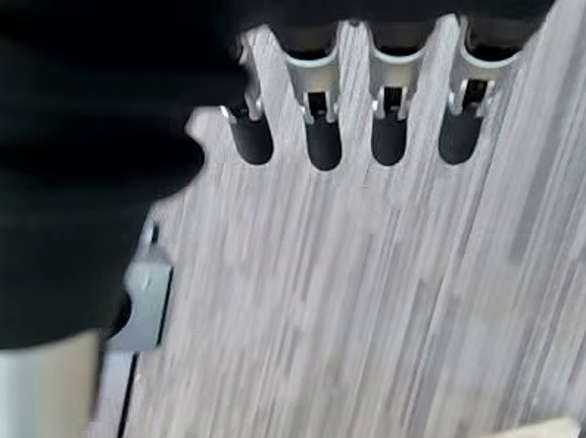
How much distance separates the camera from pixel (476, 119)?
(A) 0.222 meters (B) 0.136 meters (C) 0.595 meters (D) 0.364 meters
(B)
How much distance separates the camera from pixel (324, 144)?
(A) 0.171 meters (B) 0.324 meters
(A)
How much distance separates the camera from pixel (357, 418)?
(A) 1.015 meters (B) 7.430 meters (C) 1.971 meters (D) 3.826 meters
(A)
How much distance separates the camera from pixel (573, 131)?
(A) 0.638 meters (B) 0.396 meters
(A)
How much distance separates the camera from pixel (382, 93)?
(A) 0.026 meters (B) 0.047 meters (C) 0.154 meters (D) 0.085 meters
(C)
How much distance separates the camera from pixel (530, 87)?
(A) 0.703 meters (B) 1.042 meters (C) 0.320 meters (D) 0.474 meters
(A)
